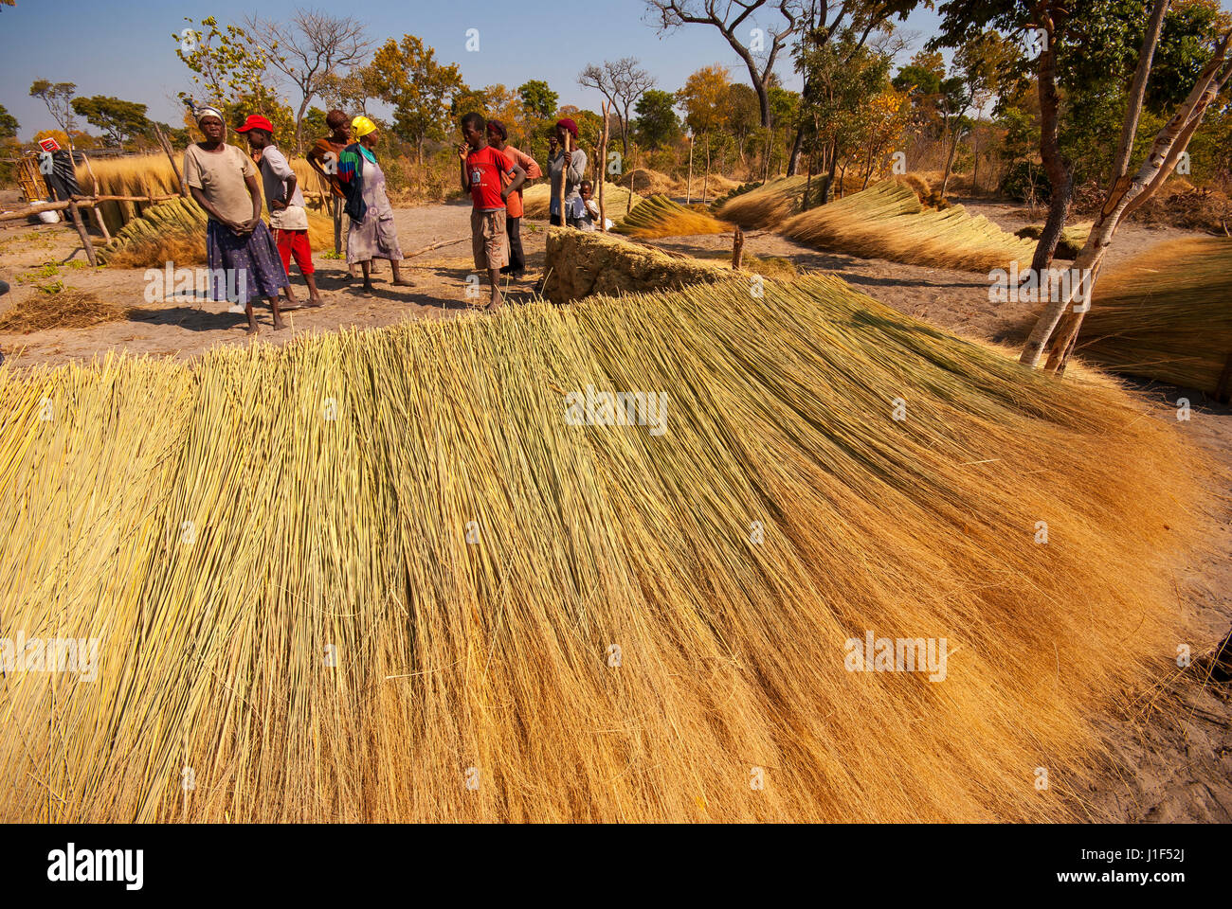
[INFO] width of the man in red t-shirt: 0.38 m.
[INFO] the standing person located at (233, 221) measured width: 0.40 m.
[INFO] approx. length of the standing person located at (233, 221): 1.63 m.
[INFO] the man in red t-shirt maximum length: 1.53 m.
